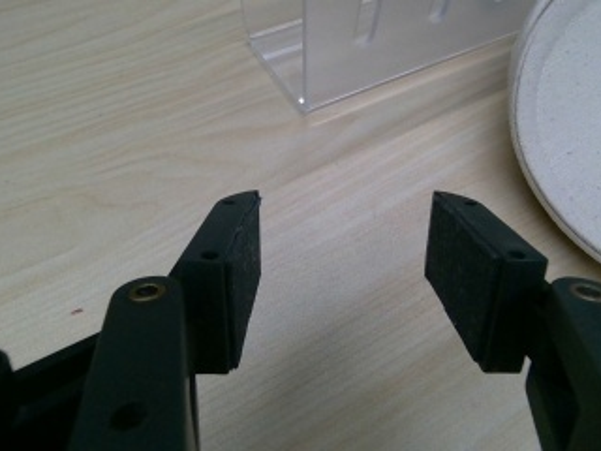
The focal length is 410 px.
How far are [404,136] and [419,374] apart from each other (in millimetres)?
104

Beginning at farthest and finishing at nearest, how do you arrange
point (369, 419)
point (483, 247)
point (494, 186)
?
1. point (494, 186)
2. point (369, 419)
3. point (483, 247)

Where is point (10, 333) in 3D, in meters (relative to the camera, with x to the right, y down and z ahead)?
(-0.096, 0.036, 0.139)

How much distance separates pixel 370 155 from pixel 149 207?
0.095 metres

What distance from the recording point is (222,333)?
3.18 inches

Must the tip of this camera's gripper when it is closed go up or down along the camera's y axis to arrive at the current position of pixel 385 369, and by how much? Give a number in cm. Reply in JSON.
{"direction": "down", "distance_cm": 4.4}

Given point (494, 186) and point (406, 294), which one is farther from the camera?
point (494, 186)

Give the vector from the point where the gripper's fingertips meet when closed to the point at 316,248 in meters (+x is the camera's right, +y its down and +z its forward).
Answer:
(-0.009, 0.007, 0.043)

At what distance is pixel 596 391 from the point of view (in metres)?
0.052

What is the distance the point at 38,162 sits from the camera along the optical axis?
17.7cm

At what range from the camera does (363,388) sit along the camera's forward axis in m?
0.127

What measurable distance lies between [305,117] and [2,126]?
0.447 ft

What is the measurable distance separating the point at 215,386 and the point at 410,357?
0.207 ft

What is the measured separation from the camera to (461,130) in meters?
0.185

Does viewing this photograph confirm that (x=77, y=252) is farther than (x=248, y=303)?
Yes

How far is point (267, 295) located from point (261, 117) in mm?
88

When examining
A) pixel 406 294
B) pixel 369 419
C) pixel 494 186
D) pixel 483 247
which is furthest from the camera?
pixel 494 186

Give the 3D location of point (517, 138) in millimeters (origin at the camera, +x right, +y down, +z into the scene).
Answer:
(84, -34, 153)

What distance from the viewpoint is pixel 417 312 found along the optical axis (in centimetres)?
14.0

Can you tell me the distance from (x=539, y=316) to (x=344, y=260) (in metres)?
0.084

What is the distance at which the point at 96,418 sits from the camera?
0.050 m

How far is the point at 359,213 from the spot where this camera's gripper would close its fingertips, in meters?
0.052

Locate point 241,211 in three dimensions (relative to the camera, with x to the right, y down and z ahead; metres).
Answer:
(-0.014, -0.003, 0.098)

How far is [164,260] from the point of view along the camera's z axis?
152 mm

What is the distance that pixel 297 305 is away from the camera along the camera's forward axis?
142 mm

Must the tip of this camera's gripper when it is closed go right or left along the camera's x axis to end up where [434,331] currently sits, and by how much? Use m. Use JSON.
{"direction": "right", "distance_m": 0.030}
